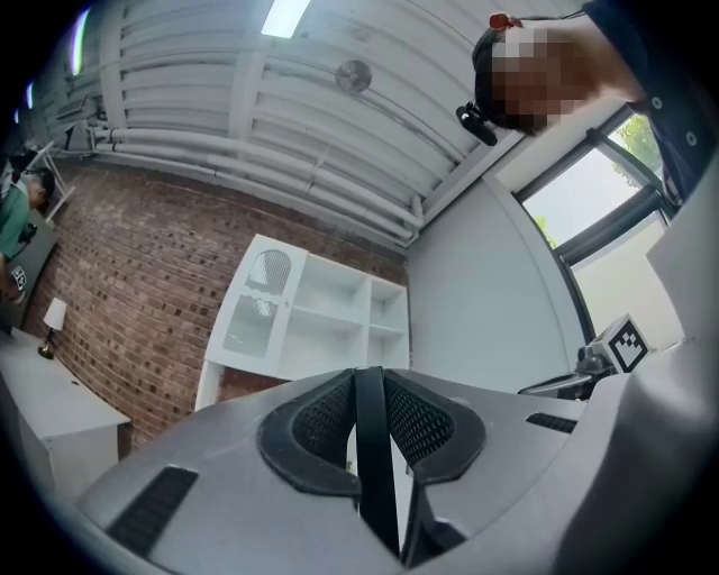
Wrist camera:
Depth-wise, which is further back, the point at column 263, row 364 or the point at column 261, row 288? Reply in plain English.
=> Between the point at column 263, row 364 and the point at column 261, row 288, the one lying at greater depth is the point at column 261, row 288.
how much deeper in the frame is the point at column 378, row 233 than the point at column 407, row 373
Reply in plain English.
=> The additional distance from the camera to the point at column 378, row 233, beyond the point at column 407, row 373, is 1.5 meters.
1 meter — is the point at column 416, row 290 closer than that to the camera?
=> no
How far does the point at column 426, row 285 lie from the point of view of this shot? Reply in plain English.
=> By my estimate, the point at column 426, row 285 is 1.4 meters from the camera.
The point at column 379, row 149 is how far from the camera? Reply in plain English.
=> The camera is separated from the point at column 379, row 149 by 1.2 meters.
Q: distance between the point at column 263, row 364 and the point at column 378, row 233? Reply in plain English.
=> The direct distance between the point at column 263, row 364 and the point at column 378, row 233 works out to 1.4 meters.
